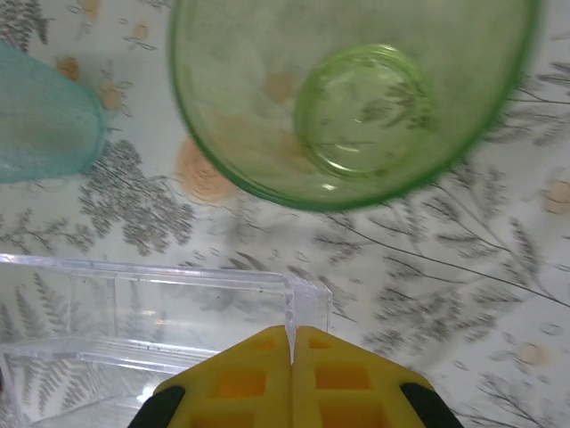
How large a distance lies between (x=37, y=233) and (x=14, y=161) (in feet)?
0.28

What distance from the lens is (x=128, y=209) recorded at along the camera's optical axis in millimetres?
204

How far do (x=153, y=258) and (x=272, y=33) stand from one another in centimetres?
13.8

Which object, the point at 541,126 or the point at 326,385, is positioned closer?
the point at 326,385

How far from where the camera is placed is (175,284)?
179mm

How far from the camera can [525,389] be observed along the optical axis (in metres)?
0.15

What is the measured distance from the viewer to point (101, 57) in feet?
0.68

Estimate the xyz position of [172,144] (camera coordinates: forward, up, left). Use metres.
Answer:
(0.194, 0.039, 0.064)

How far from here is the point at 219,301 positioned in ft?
0.57

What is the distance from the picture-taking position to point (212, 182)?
18.8 cm

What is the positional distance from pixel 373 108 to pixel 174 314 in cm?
14.3

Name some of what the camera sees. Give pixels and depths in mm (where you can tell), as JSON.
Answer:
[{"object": "clear plastic box", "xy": [134, 294]}, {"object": "green cup", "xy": [356, 98], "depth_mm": 163}]

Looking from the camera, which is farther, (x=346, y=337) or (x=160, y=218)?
(x=160, y=218)

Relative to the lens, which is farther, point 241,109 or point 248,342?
point 241,109

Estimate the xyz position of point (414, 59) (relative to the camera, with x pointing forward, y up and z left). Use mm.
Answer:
(156, 70, -58)

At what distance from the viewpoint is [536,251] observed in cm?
14.5

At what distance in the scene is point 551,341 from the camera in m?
0.14
